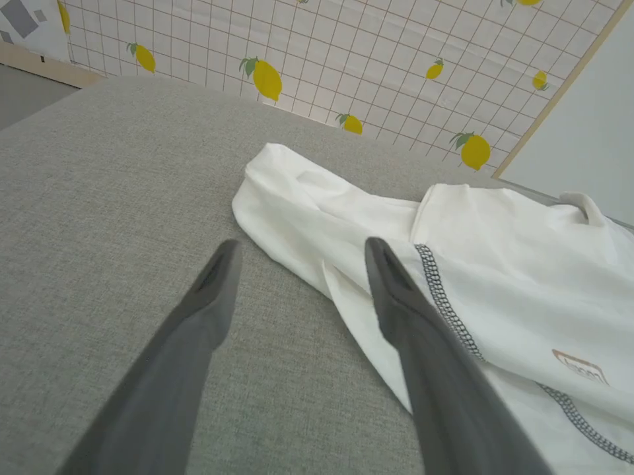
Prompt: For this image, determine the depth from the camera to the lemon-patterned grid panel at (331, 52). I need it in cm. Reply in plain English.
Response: It's 78 centimetres away.

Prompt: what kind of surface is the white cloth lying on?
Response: a plain grey surface

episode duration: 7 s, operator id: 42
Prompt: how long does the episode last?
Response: the episode lasts 7 seconds.

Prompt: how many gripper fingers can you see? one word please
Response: two

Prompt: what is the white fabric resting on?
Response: the white fabric is resting on the grey surface.

